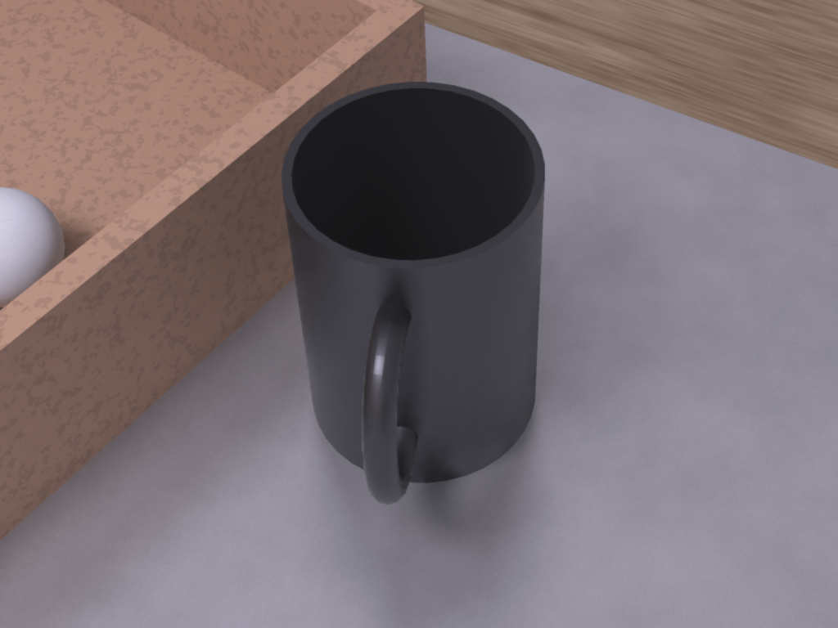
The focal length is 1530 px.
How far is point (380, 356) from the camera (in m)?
0.42
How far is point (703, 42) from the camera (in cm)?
97.6
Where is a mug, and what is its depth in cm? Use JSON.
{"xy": [442, 311], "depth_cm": 43.9}
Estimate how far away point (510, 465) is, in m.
0.51
